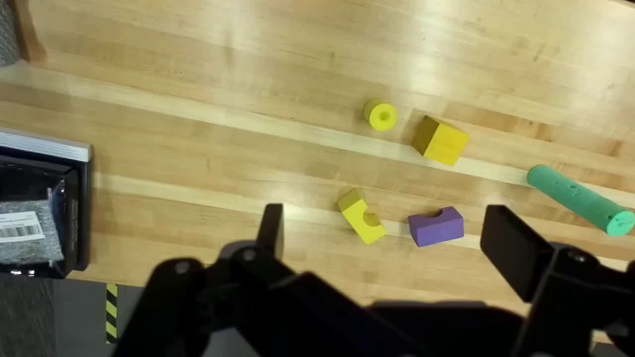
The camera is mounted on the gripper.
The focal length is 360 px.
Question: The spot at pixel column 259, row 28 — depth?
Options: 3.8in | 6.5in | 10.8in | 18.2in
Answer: 18.2in

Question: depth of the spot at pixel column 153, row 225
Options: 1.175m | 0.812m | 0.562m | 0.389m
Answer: 0.562m

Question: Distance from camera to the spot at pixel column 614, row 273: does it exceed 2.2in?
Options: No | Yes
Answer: Yes

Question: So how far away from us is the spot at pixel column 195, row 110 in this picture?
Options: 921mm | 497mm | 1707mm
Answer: 497mm

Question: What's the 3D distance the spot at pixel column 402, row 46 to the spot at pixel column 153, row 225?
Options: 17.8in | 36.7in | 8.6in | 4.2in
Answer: 17.8in

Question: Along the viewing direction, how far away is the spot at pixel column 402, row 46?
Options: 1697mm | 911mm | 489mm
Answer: 489mm

